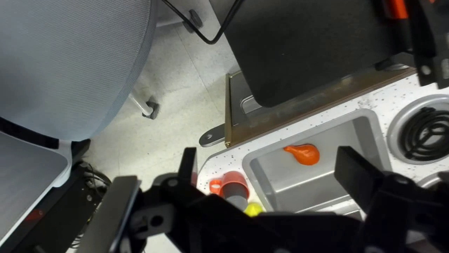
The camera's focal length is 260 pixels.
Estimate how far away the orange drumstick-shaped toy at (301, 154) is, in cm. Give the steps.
Real size ≈ 4.1 cm
Edges: (301, 145), (302, 164)
Size in pixels = √((302 - 301)² + (164 - 145)²) = 19 px
Depth = focal length × real size / size in pixels = 260 × 4.1 / 19 = 56.1 cm
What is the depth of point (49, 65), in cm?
51.5
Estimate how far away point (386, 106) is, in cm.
45.1
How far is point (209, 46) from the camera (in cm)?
96.0
